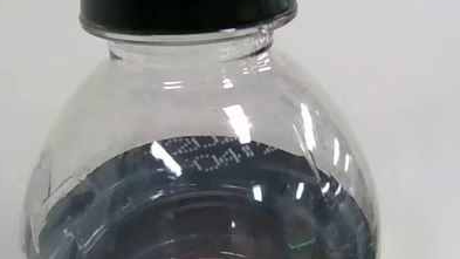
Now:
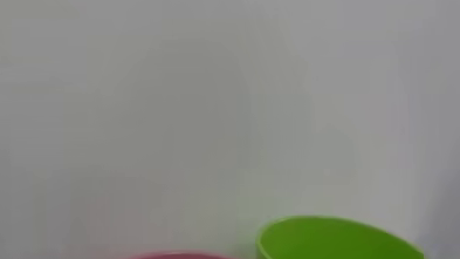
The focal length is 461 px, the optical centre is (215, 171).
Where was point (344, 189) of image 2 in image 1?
out of view
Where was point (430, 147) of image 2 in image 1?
out of view
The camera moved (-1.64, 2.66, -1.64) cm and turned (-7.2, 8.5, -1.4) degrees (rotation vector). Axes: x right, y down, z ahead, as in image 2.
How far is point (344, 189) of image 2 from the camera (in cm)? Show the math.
Match in image 1: out of view, so can't triangulate
Depth ≈ 62.7 cm
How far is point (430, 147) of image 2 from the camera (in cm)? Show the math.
Match in image 1: out of view, so can't triangulate
Depth ≈ 78.9 cm
